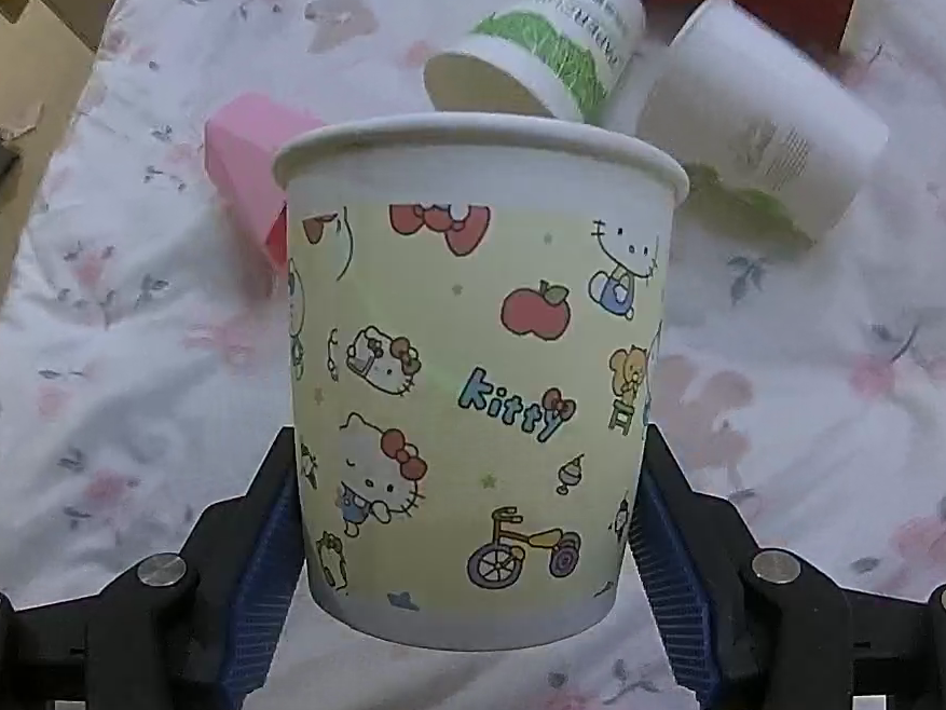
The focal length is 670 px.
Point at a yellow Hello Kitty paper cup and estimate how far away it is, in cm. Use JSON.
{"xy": [480, 268], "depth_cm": 8.1}
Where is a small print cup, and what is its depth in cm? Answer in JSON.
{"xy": [750, 117], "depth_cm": 20.3}
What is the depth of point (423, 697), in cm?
18.2
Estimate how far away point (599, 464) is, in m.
0.09
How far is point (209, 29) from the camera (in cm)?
39.9
